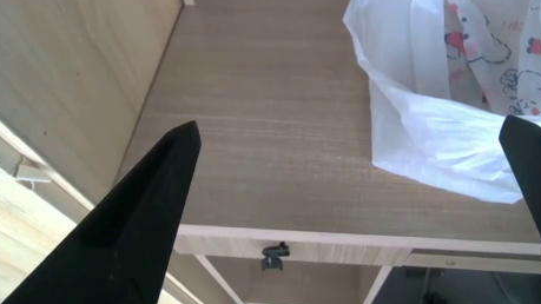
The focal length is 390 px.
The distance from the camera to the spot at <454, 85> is 42 cm.
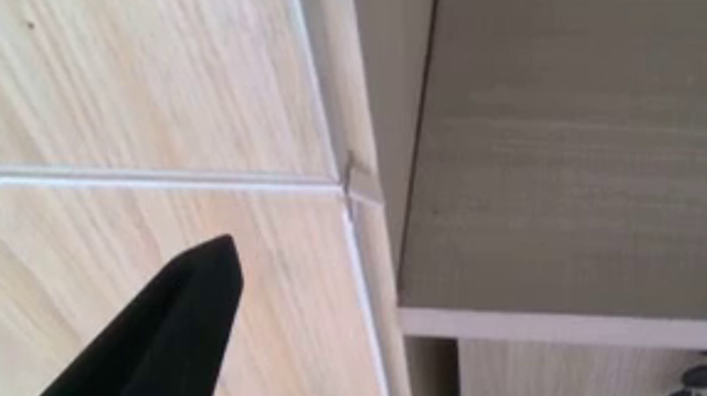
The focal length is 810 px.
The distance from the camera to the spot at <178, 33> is 26 cm.
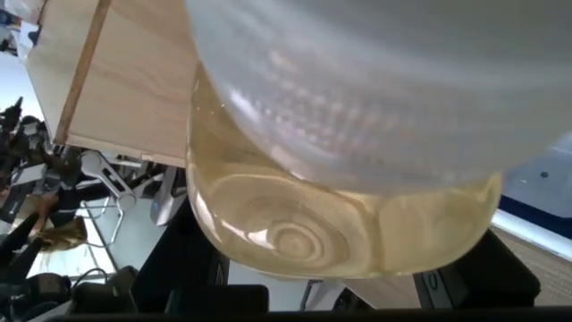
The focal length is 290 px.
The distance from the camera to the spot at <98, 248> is 263 cm.
